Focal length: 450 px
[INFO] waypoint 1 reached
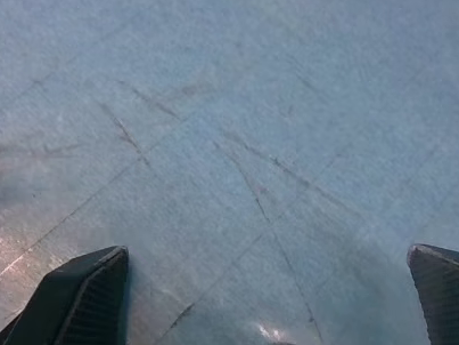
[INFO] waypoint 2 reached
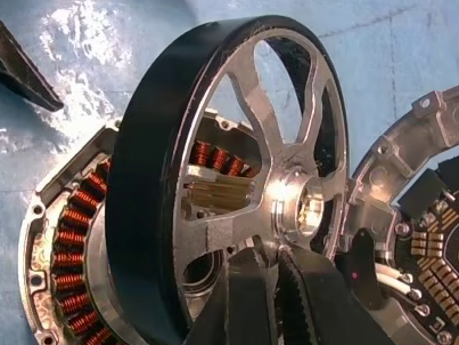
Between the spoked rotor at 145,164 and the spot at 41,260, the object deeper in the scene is the spot at 41,260.
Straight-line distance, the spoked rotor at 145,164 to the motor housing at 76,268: 0.065 m.
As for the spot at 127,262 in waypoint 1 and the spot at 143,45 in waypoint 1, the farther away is the spot at 143,45 in waypoint 1.
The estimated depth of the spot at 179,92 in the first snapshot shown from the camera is 0.131 m.
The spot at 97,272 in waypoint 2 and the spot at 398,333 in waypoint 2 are 0.091 m apart.
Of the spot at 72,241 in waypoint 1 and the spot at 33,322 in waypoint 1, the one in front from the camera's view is the spot at 33,322 in waypoint 1.
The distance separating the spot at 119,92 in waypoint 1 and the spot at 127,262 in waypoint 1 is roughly 0.051 m.
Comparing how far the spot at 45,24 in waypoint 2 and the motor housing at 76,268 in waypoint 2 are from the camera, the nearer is the motor housing at 76,268 in waypoint 2.
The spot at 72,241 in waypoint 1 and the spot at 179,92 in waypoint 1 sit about 0.052 m from each other.
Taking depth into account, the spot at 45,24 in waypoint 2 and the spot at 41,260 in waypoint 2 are 0.092 m apart.
